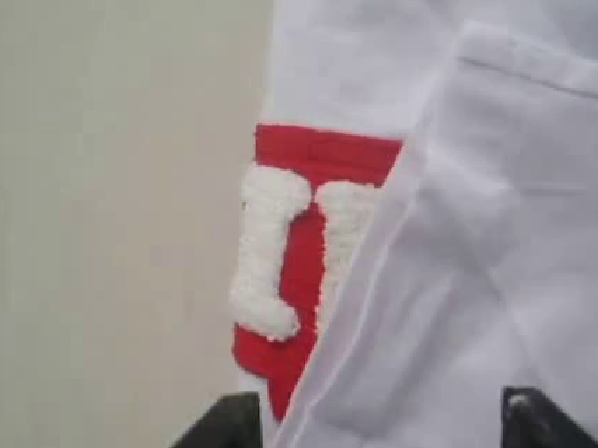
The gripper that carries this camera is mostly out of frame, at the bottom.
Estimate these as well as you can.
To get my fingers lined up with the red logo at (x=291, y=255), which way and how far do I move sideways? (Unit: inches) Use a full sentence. The left/right displacement of the red logo at (x=291, y=255) relative to the tool tip is 0.9in left.
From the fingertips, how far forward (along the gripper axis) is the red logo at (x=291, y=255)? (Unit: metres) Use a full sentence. The gripper's remaining advance to be level with the red logo at (x=291, y=255) is 0.066m.
